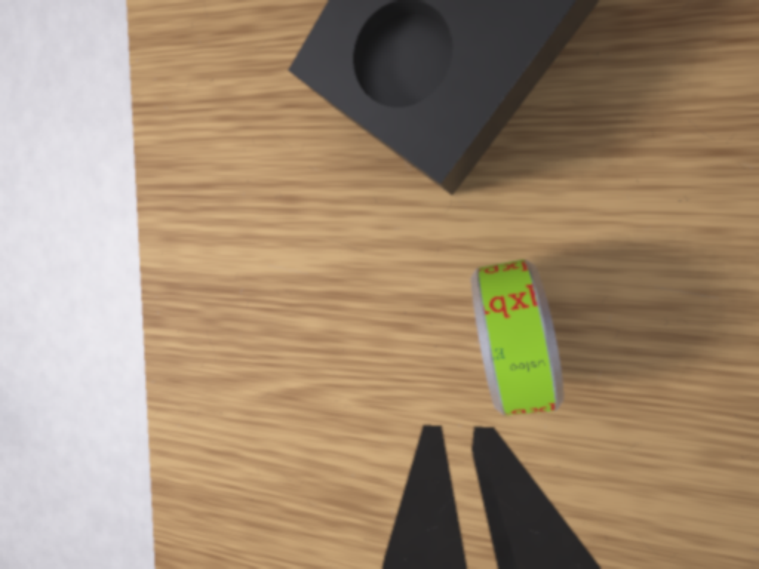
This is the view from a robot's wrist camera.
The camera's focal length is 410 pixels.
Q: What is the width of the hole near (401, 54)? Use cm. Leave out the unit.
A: 5
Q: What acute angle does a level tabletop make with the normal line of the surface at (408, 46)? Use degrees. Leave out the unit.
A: 90
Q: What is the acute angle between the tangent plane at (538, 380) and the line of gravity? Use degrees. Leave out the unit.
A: 73
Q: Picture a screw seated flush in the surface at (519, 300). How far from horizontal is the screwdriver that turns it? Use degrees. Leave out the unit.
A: 52
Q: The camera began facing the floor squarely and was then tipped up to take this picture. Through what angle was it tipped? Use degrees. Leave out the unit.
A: 16
